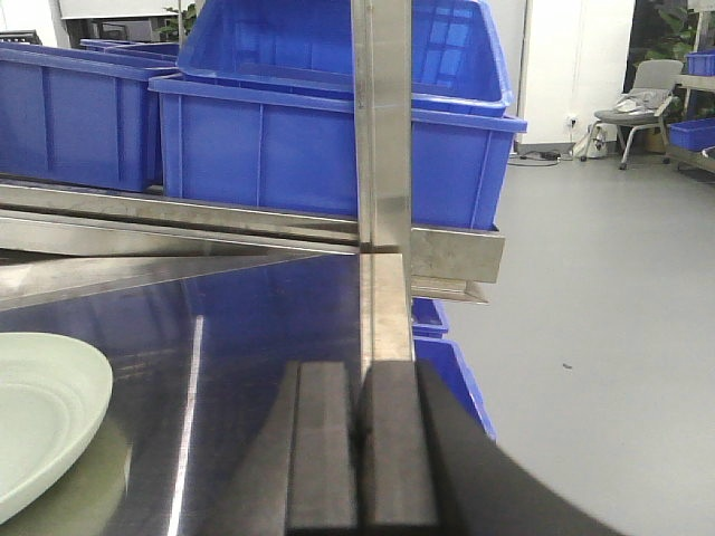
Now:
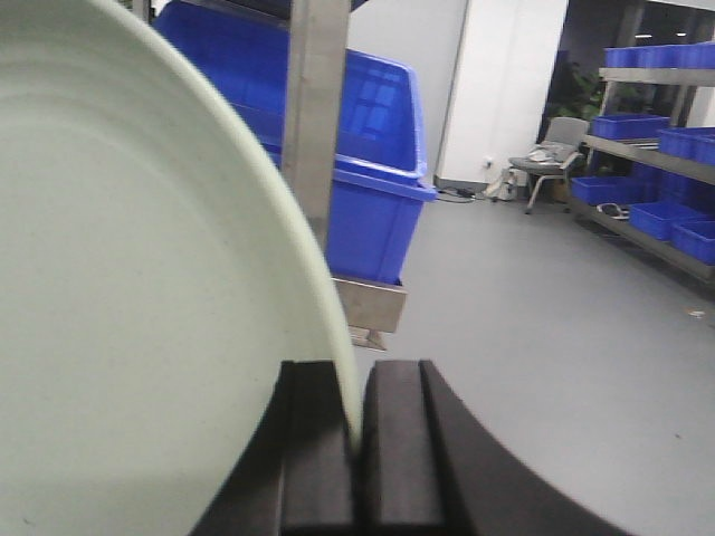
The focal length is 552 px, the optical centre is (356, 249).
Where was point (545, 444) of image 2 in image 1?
[670, 406]
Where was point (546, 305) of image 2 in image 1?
[654, 261]
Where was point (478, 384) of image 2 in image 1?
[586, 349]
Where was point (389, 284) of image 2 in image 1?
[484, 230]
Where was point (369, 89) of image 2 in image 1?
[439, 30]
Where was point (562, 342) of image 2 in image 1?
[677, 298]
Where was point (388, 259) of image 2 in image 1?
[479, 204]
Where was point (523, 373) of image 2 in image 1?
[636, 334]
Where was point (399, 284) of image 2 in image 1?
[495, 229]
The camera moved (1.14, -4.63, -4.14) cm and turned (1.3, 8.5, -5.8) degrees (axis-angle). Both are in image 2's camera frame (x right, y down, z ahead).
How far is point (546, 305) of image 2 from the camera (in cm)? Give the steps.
Match in image 1: (654, 261)
Lens distortion: small
Without the rotation = (654, 261) rotated by (-1.3, -8.5, 5.8) degrees = (553, 297)
Parallax in y = 297 - 305 = -8 px, too small to triangulate
Depth by eye ~ 275.0 cm
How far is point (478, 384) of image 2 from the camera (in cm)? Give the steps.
Match in image 1: (586, 349)
Lens distortion: small
Without the rotation = (586, 349) rotated by (-1.3, -8.5, 5.8) degrees = (485, 375)
Parallax in y = 375 - 384 = -9 px, too small to triangulate
Depth by eye ~ 200.8 cm
